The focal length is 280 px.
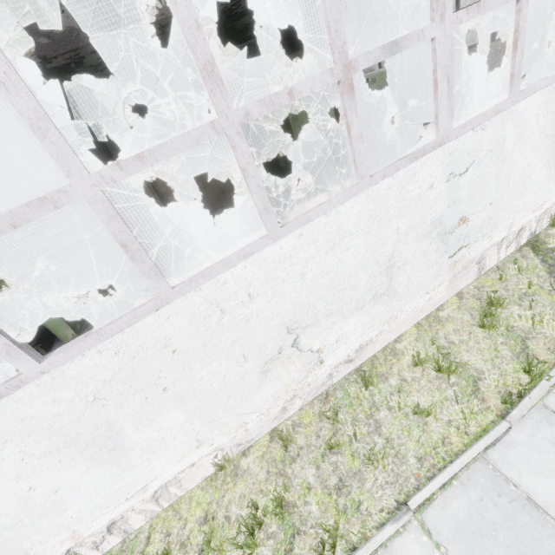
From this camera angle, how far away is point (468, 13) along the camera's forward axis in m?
3.08

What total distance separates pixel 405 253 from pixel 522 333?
2081mm

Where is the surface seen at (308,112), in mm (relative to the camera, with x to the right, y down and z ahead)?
(1199, -6432, 10805)

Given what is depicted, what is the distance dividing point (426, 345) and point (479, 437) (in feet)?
4.03

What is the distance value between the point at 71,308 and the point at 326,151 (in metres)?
10.8

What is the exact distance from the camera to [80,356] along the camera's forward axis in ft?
8.60

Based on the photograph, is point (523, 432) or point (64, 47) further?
point (64, 47)

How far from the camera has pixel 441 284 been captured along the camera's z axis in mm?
4766

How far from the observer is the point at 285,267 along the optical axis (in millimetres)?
3246

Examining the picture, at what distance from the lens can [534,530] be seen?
8.49ft

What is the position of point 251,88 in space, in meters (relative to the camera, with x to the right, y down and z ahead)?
(-1.78, -12.70, 18.69)

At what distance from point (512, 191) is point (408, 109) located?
8.82 meters

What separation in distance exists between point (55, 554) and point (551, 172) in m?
9.31

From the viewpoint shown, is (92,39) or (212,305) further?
(92,39)

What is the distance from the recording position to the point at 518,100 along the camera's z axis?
3.93 meters

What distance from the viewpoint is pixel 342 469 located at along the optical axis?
11.5 feet

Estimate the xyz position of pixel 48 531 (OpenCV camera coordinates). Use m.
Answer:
(-2.64, 2.92, 3.19)

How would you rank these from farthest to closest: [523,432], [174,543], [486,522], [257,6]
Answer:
[257,6], [174,543], [523,432], [486,522]

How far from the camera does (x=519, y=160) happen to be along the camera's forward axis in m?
4.41

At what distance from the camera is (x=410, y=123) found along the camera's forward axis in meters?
11.7

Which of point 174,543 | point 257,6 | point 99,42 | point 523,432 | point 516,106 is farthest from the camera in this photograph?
point 257,6

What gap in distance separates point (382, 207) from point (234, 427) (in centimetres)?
359

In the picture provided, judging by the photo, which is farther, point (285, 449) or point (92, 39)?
point (92, 39)
